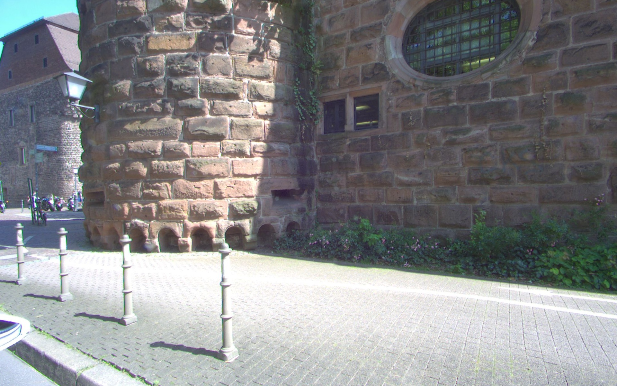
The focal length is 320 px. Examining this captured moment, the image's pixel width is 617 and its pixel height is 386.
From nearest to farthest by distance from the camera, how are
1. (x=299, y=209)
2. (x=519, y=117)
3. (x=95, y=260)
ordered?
1. (x=519, y=117)
2. (x=95, y=260)
3. (x=299, y=209)

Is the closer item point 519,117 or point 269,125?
point 519,117

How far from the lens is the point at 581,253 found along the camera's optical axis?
4.89 m

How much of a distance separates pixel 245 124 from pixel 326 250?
124 inches

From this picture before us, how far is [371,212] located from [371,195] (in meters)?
0.40

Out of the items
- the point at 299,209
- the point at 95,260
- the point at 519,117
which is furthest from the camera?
the point at 299,209

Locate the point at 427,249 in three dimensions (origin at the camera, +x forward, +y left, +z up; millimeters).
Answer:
(6314, -2374, -969)

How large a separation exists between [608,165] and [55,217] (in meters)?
23.9

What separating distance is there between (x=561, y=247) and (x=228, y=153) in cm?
638

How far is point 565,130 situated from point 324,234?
4.75 metres

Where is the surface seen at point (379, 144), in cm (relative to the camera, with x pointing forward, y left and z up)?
(723, -162, 120)

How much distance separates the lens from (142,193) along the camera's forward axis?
22.5 feet

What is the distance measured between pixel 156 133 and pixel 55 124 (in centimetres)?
3907

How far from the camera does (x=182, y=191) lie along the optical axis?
6732mm

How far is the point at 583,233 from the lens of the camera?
5.46 meters

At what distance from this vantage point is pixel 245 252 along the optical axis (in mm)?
7063

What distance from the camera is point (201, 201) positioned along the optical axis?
6797 mm

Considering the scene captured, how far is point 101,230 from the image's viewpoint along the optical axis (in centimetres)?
733

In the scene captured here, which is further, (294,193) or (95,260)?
(294,193)

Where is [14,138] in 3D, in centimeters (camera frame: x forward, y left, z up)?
(3952, 3689, 729)

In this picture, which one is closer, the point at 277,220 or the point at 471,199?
the point at 471,199

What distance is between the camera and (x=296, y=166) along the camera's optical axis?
758 cm

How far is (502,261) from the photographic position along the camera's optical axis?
5094 mm
